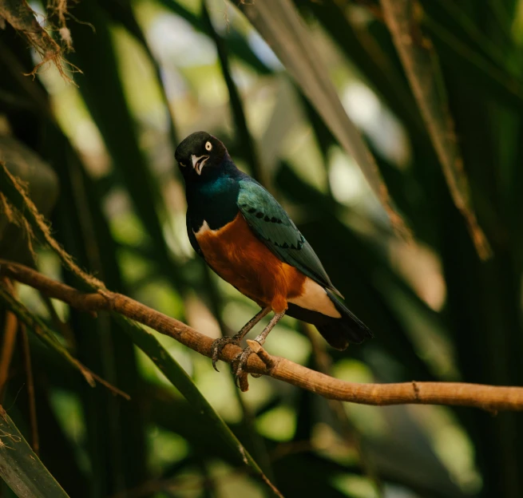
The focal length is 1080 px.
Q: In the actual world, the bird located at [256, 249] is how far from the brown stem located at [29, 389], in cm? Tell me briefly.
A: Just about 18.2cm.
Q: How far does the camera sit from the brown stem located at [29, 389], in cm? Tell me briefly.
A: Looks like 71.3cm.
